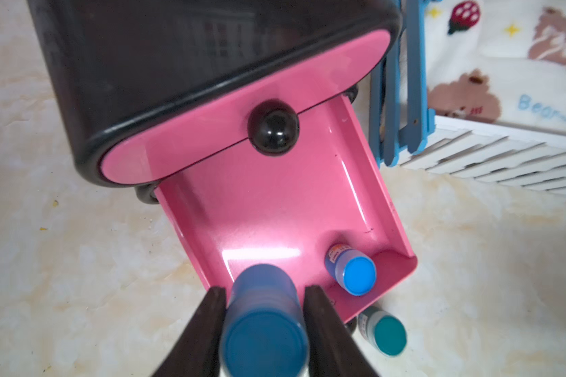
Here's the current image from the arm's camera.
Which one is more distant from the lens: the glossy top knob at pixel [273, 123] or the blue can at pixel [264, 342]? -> The glossy top knob
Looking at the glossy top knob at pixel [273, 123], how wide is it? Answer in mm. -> About 28 mm
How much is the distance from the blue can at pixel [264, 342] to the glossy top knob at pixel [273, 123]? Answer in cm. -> About 8.9 cm
